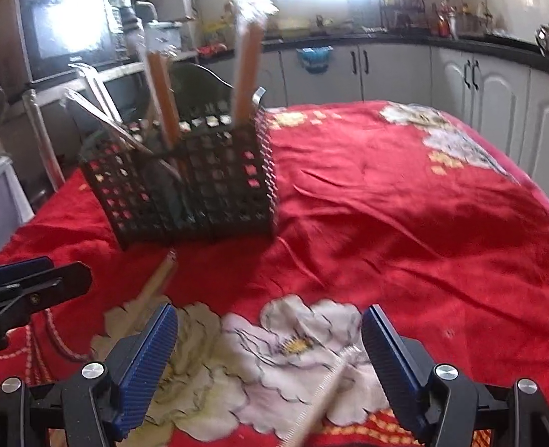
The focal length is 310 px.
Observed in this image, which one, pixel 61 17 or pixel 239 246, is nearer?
pixel 239 246

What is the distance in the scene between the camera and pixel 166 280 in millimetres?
246

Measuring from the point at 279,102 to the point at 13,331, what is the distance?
5.250 feet

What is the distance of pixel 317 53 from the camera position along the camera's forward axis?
134.7cm

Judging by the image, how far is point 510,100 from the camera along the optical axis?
2.598ft

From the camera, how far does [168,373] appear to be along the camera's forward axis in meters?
0.174

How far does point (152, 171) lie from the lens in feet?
0.841

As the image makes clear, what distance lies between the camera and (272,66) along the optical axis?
57.88 inches

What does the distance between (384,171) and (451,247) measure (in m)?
0.143

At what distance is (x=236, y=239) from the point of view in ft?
0.930

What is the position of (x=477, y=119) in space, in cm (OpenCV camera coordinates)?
(87.8, -45.6, 106.9)

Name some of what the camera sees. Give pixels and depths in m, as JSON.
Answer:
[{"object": "caddy", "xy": [192, 193], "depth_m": 0.266}]

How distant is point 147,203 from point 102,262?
83 millimetres

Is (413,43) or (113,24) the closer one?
(113,24)

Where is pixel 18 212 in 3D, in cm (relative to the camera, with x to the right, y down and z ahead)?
(-53.8, -2.8, 48.1)

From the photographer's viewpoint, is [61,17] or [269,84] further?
[269,84]

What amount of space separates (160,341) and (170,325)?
0.012 m

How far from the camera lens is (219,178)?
256mm
